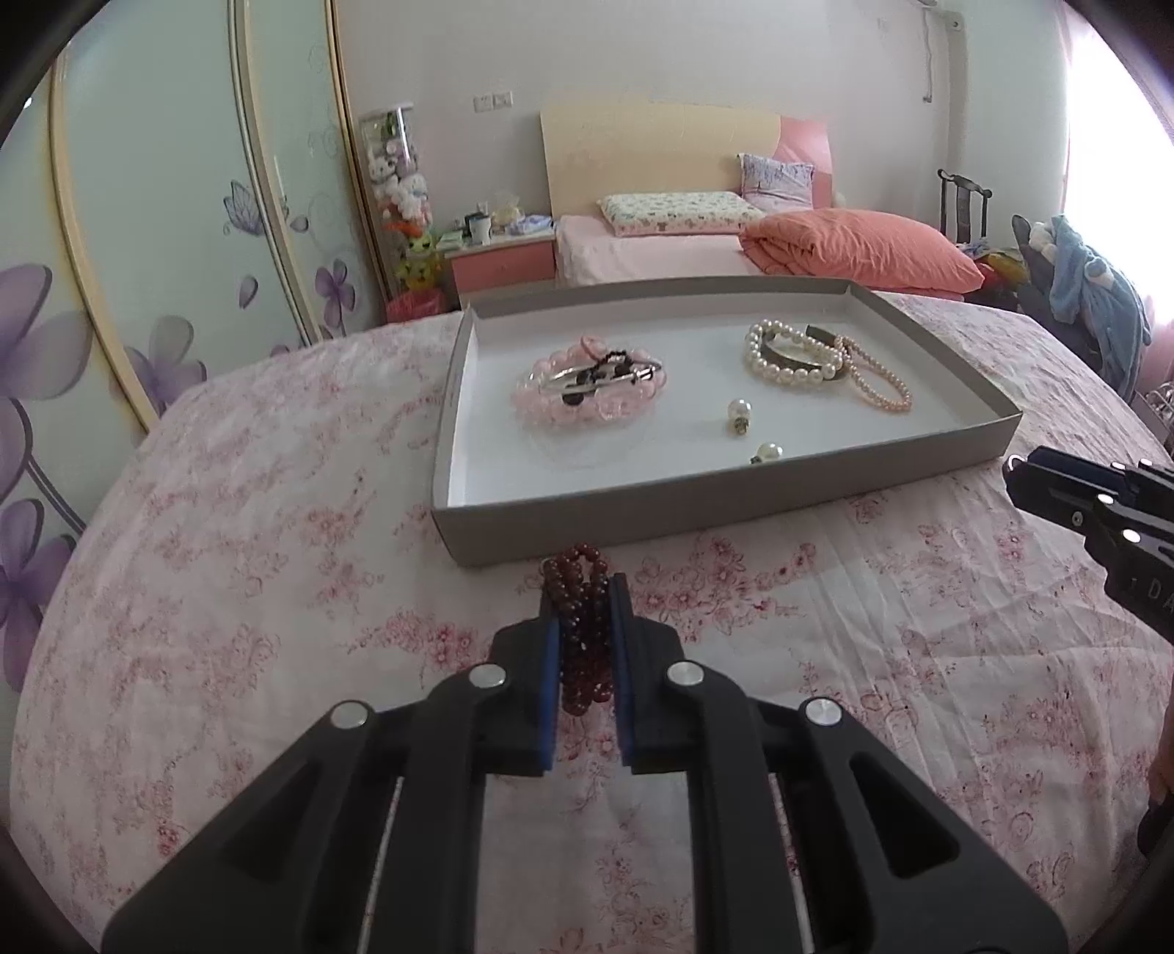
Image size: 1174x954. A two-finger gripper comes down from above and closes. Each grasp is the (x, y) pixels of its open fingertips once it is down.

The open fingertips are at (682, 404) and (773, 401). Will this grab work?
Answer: No

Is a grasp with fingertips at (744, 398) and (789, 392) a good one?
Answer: No

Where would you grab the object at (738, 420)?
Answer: [[712, 422], [765, 417]]

